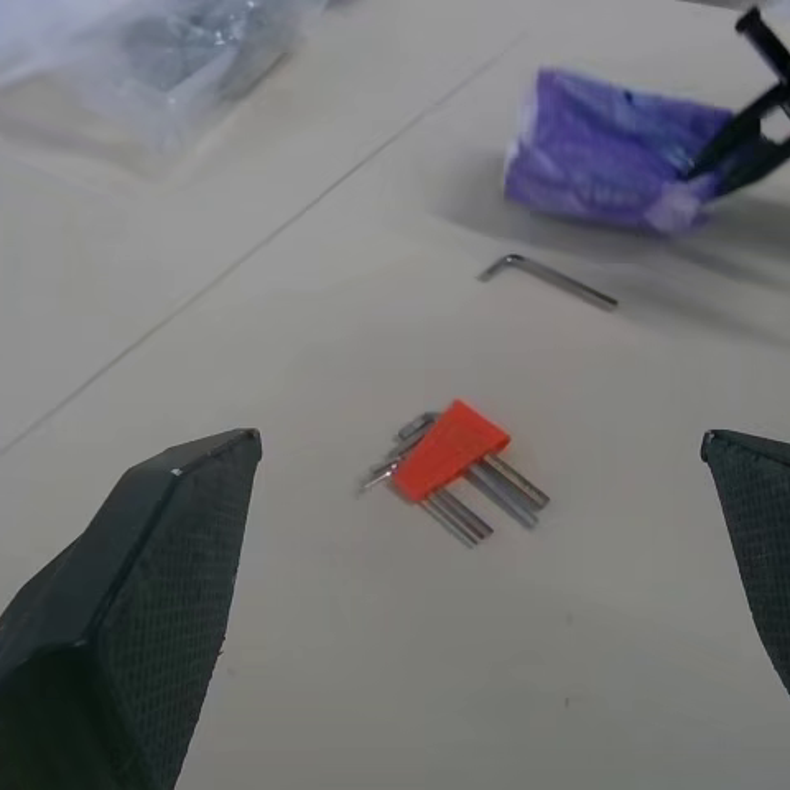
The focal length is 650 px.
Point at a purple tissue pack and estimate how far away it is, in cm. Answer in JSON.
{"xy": [601, 148], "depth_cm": 34.7}
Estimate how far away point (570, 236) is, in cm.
38.0
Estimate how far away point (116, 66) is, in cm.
47.3
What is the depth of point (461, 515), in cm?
25.8
